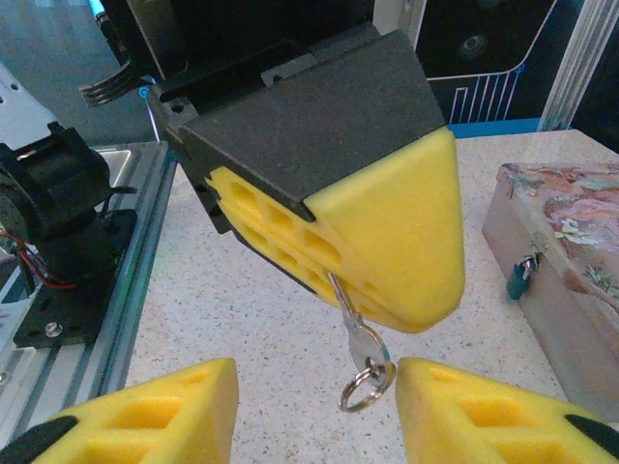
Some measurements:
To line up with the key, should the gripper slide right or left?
right
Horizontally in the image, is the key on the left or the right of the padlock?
left
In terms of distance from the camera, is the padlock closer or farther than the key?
farther
